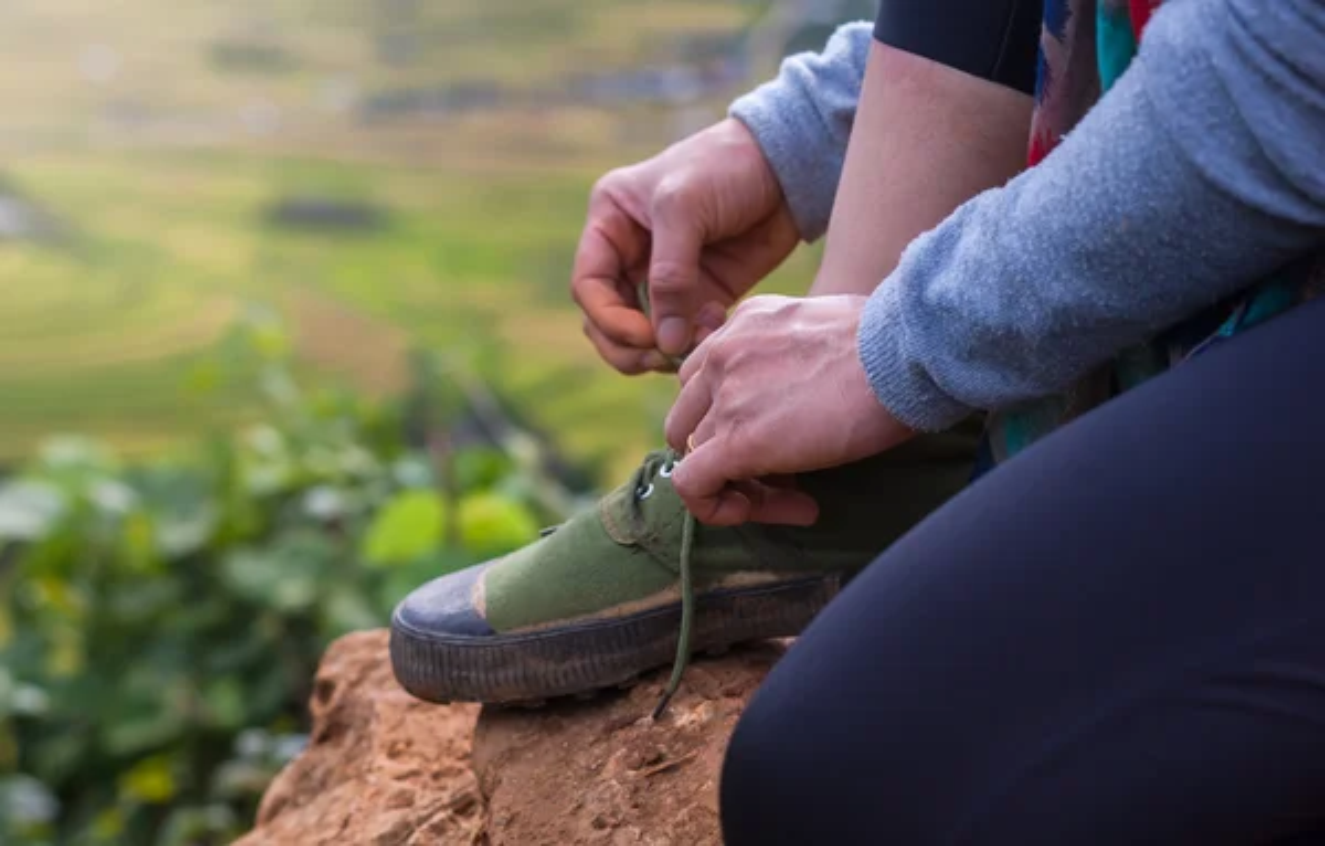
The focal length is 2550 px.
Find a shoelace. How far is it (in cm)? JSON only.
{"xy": [685, 553], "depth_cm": 114.2}
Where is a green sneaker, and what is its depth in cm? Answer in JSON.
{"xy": [656, 582], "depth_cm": 116.0}
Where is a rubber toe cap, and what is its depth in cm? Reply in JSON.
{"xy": [447, 606], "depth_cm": 117.5}
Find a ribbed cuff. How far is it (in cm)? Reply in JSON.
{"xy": [902, 365], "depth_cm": 98.0}
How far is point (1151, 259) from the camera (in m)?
0.914
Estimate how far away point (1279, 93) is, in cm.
87.7
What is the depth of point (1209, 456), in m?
0.889
